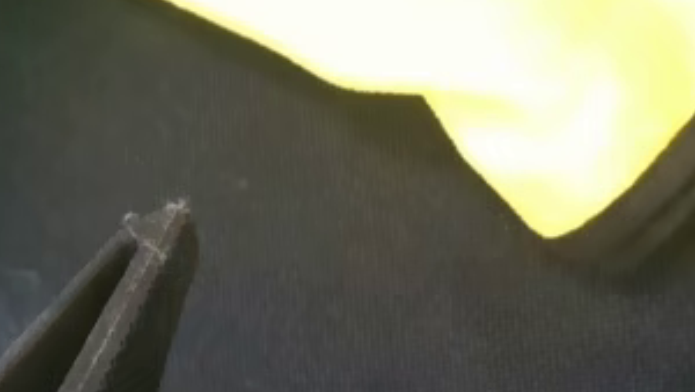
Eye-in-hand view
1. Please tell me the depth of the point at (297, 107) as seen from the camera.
23.8 centimeters.
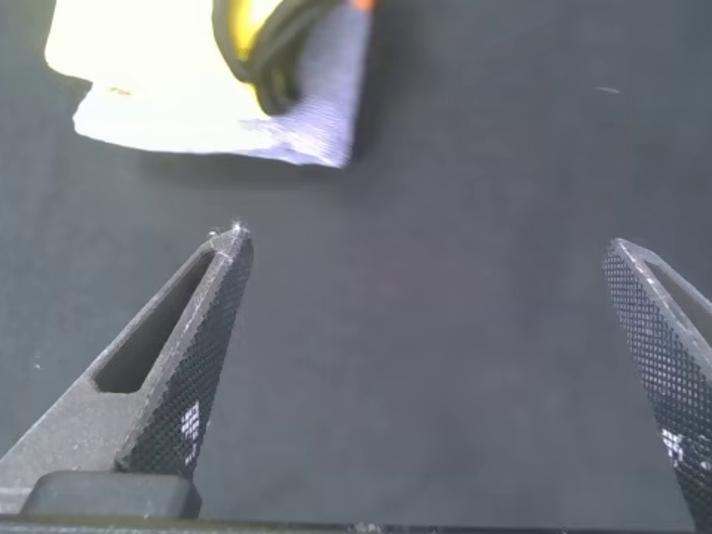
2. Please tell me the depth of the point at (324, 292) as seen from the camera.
30.7 centimeters.
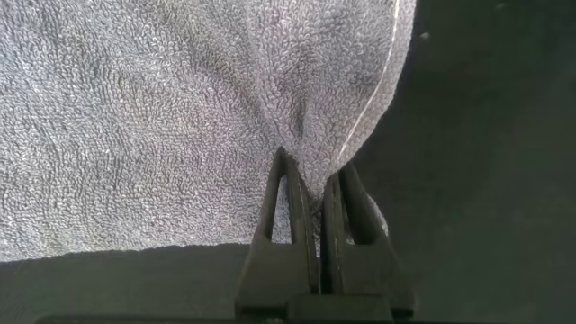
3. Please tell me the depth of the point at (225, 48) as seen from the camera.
12.3 centimeters.
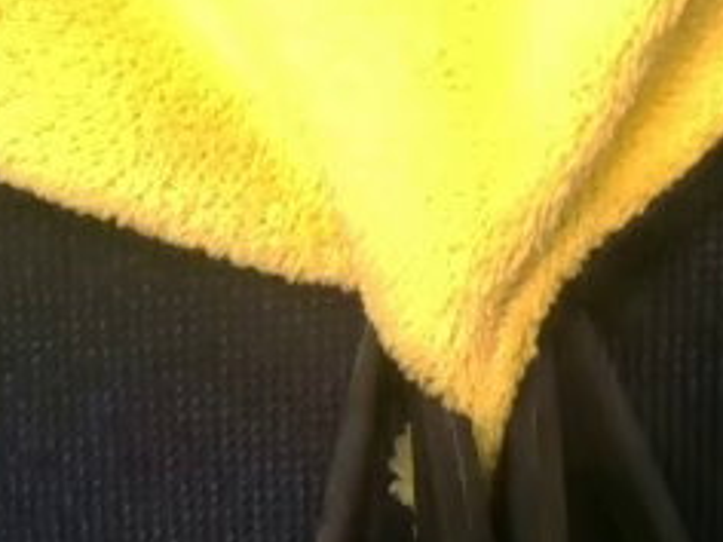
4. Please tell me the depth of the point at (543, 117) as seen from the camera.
11.2 centimeters.
